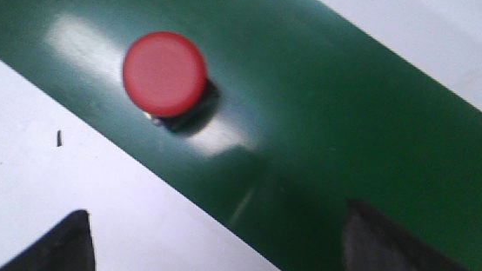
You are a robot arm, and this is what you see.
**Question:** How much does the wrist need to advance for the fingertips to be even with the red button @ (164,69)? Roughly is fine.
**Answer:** 8 cm along the approach axis.

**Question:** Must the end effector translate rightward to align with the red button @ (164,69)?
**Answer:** no

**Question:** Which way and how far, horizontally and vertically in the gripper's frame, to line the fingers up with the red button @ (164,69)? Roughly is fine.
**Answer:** Shift 3 cm to the left and 3 cm up.

